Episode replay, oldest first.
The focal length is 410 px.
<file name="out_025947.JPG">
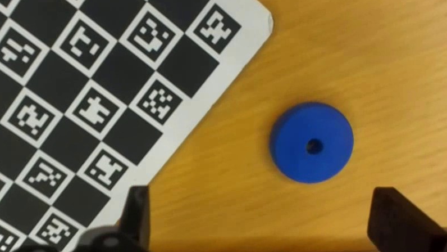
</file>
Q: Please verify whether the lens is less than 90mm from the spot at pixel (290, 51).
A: nope
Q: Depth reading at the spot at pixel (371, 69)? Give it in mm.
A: 199mm
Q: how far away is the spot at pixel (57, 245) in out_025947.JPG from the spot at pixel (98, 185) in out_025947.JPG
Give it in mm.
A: 37mm
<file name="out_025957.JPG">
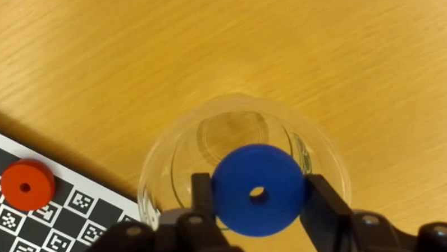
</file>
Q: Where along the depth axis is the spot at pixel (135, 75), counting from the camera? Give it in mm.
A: 278mm
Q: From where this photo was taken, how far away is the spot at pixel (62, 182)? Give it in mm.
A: 284mm
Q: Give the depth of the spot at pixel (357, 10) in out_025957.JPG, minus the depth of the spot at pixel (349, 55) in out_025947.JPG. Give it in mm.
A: 76mm
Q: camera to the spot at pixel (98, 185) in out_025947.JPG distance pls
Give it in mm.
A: 187mm
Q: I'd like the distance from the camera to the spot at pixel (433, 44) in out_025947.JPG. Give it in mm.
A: 200mm
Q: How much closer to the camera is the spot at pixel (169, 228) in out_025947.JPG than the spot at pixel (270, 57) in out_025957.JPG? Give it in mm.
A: 73mm
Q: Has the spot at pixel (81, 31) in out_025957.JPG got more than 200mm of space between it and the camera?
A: yep
